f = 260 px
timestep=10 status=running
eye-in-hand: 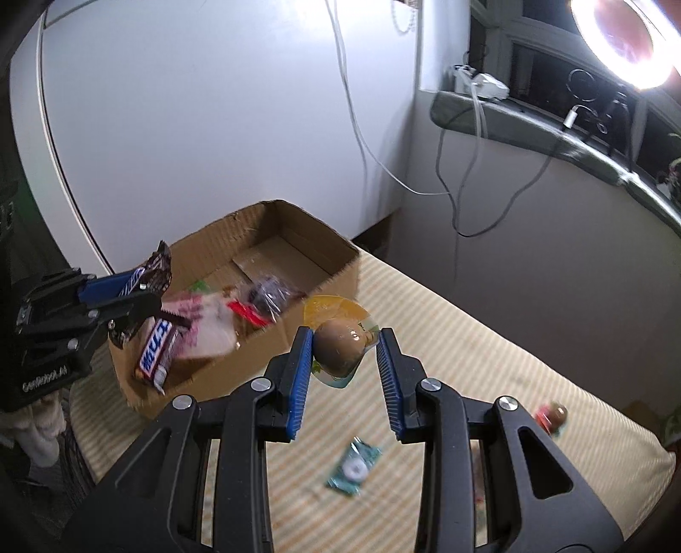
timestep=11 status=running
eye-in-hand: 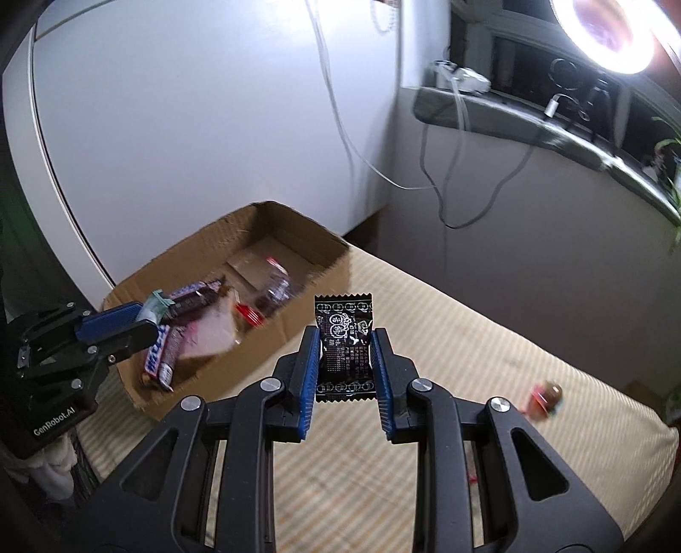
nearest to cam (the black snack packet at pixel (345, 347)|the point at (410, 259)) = The black snack packet at pixel (345, 347)
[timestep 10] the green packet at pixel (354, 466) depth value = 0.16m
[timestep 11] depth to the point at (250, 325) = 0.24m
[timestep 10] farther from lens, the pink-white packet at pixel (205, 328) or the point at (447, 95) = The point at (447, 95)
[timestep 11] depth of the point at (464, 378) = 0.22m
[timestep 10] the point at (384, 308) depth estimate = 0.28m
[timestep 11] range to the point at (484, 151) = 0.44m
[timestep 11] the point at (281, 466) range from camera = 0.17m
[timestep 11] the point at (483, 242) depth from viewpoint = 0.55m
